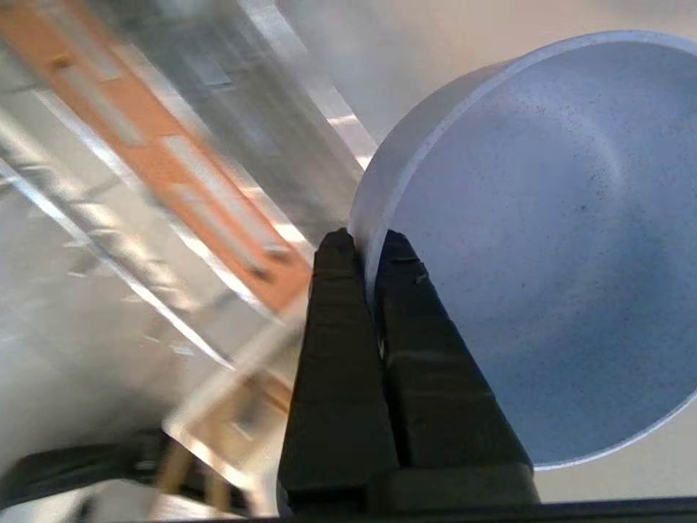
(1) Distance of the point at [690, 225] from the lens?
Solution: Around 15.1 centimetres
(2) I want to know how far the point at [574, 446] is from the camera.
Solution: Around 15.0 centimetres
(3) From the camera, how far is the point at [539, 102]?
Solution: Around 14.6 centimetres
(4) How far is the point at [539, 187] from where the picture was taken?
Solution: Around 16.2 centimetres
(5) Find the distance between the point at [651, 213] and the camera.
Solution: Around 15.7 centimetres
